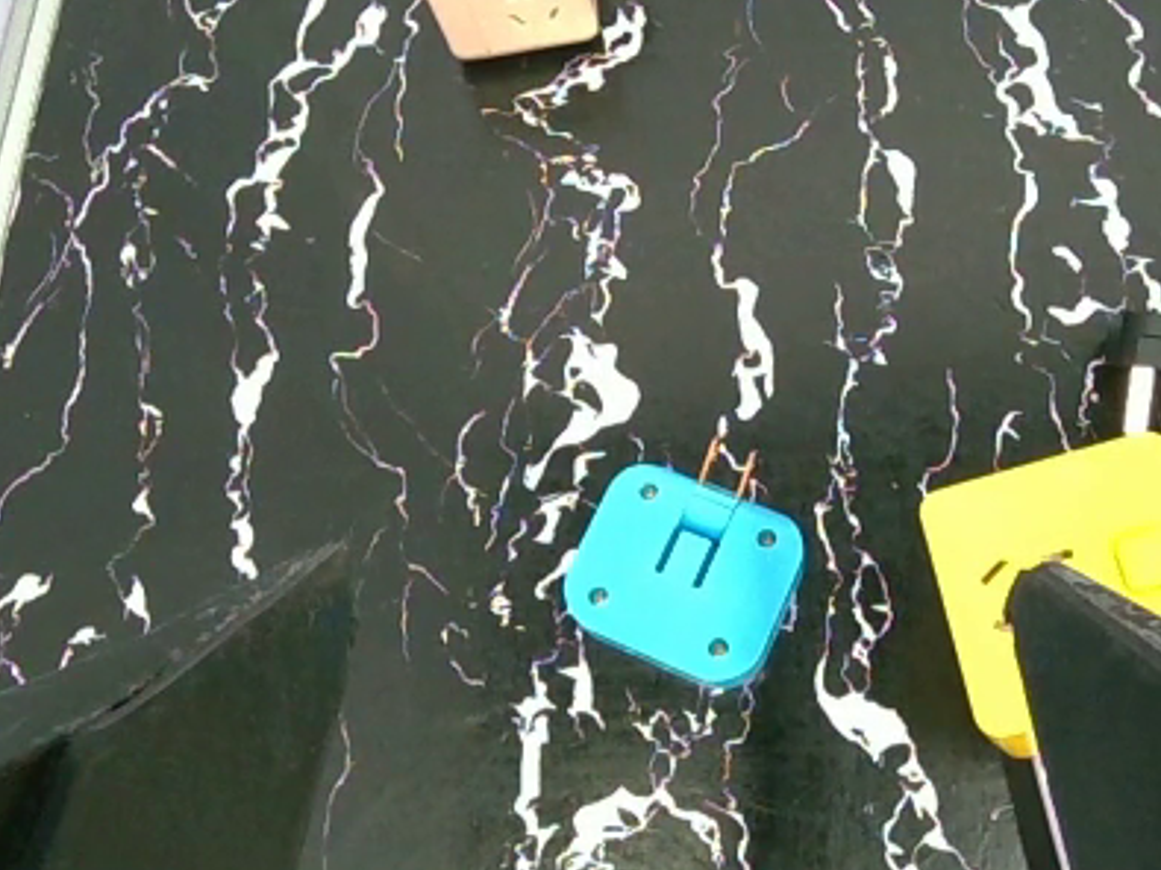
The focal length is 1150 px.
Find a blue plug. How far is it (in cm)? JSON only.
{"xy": [683, 574], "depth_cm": 34.4}
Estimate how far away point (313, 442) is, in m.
0.394
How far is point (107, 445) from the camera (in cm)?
40.3
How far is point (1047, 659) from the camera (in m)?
0.136
